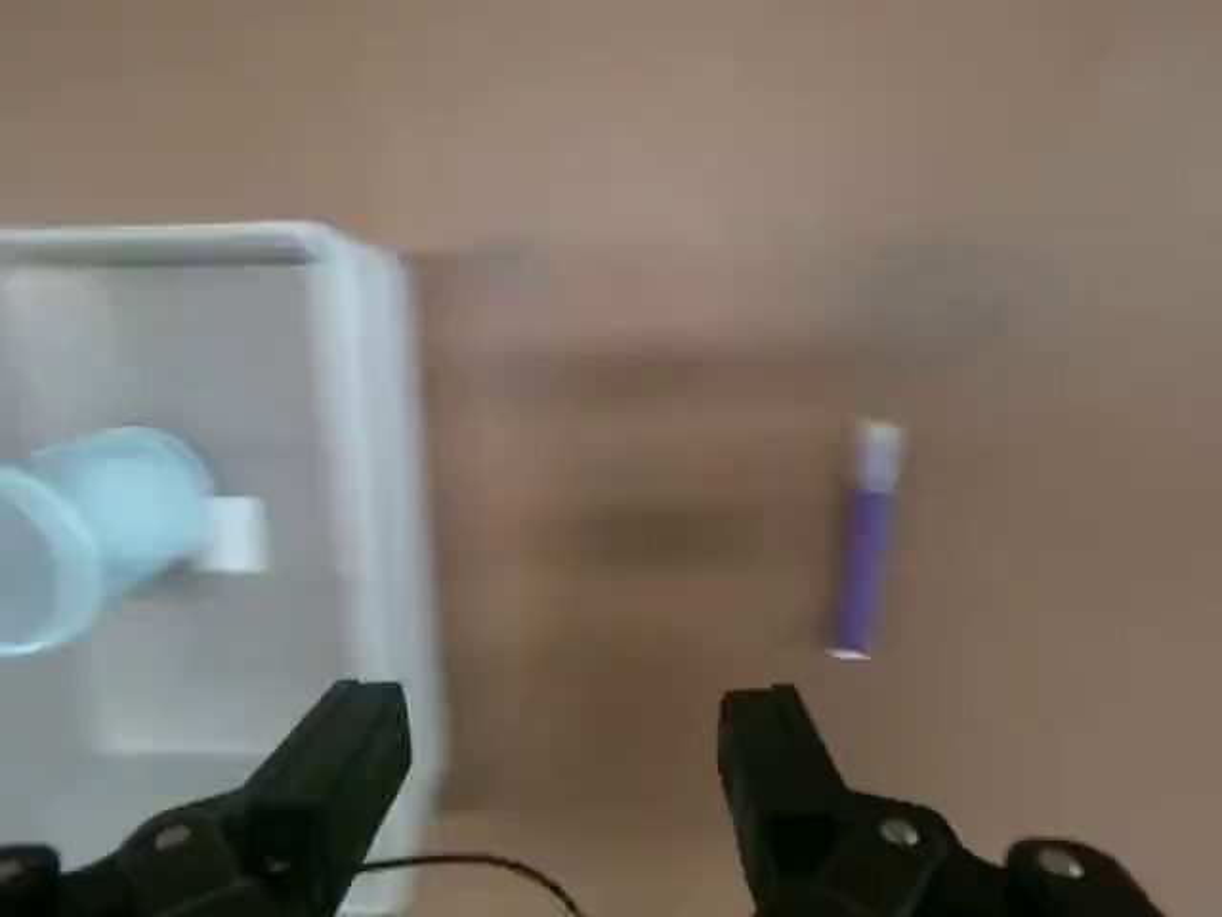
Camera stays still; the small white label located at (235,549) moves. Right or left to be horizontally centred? right
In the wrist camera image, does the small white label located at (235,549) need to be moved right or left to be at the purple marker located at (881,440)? right
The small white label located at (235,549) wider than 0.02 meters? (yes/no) yes
